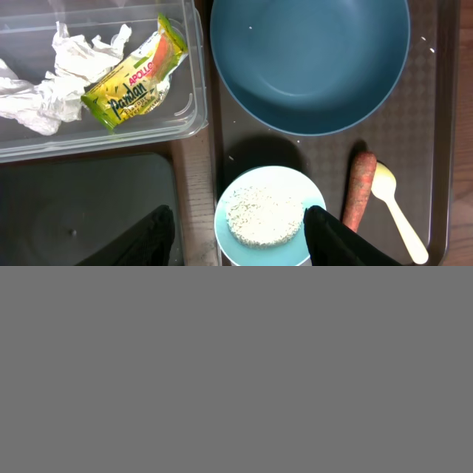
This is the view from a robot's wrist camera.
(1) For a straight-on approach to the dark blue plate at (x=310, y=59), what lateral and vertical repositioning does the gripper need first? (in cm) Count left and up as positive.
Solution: -8.6, 2.6
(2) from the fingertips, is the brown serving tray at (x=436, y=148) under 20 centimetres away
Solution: no
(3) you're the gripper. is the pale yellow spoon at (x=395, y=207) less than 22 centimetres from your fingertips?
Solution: no
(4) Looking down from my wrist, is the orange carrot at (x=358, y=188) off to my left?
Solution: no
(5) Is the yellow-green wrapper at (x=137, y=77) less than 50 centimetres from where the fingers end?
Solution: yes
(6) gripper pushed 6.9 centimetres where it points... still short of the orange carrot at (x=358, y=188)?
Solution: yes
